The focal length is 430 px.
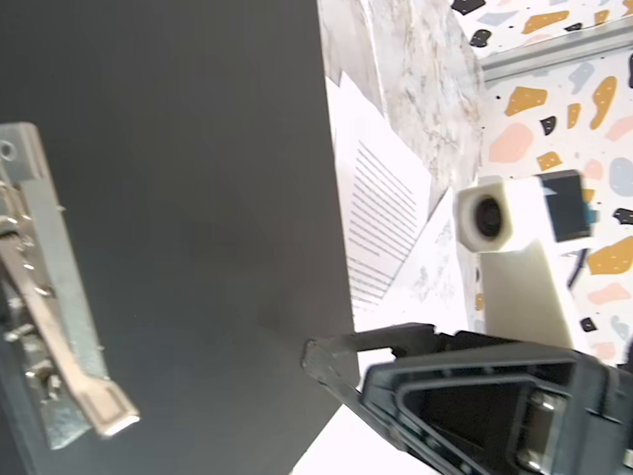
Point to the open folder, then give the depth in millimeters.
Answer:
(152, 71), 171 millimeters

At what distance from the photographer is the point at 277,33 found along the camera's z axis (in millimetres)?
252

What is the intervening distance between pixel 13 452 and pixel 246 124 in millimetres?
168

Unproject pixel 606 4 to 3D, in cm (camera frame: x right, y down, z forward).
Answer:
(34.9, -26.8, 66.5)

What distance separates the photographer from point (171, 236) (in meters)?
0.18

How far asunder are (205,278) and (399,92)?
296 mm

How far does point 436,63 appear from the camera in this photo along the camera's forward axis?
1.727 feet

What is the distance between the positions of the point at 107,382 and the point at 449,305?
1.590 feet

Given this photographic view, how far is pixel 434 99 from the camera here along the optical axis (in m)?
0.52

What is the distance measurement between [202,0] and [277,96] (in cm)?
6.4

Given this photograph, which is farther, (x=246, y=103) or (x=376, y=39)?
(x=376, y=39)

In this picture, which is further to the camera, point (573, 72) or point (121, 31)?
point (573, 72)

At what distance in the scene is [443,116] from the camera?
546 millimetres

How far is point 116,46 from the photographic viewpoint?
15.6 centimetres

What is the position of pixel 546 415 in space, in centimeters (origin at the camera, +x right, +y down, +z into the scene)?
(8.3, 6.3, 18.1)

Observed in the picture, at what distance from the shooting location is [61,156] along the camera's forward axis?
0.13 meters

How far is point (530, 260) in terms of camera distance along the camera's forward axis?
224 millimetres

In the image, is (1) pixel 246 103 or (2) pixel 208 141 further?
(1) pixel 246 103
